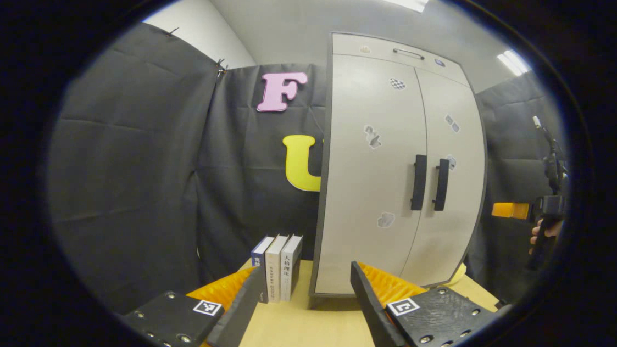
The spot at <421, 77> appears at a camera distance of 42 centimeters.
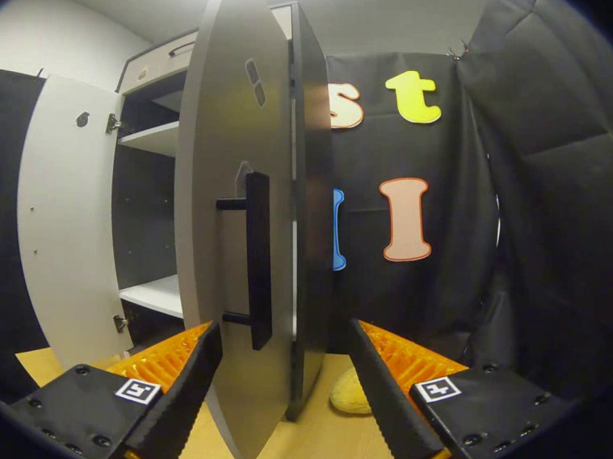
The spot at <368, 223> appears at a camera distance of 80 centimeters.
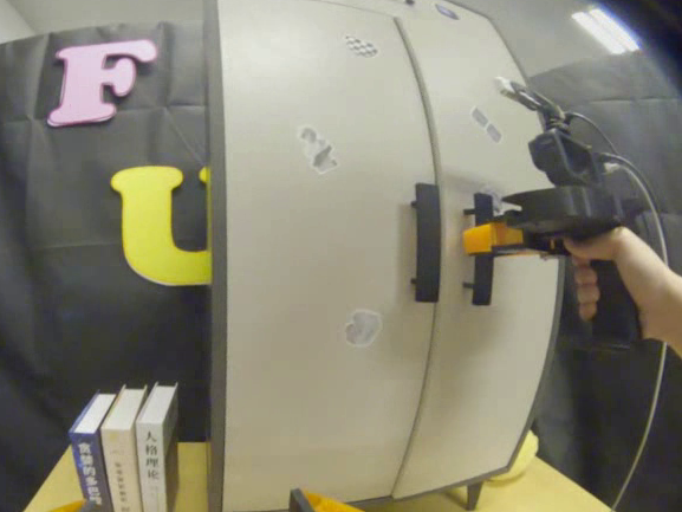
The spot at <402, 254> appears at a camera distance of 49 centimeters.
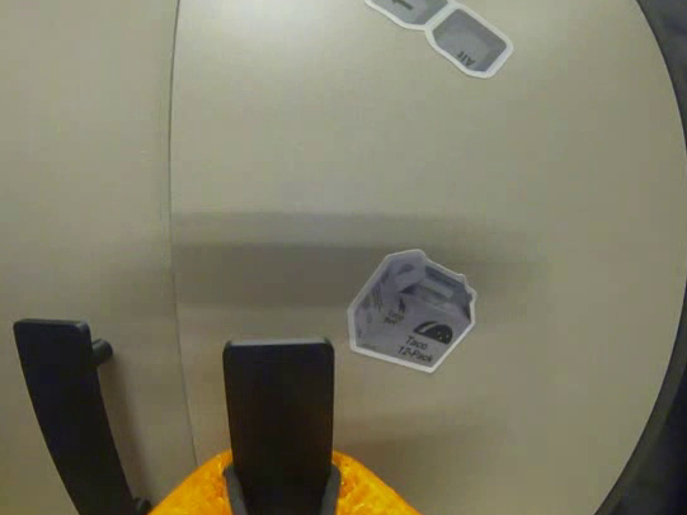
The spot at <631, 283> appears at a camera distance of 14 centimeters.
